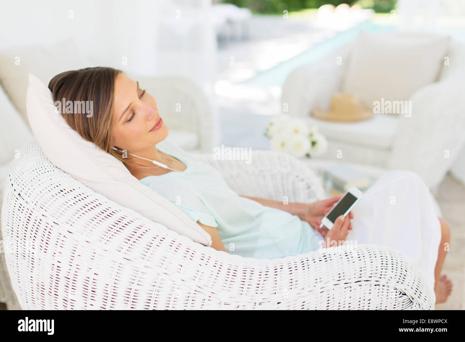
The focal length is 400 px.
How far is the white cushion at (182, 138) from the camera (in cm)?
220.7
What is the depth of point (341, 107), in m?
2.410
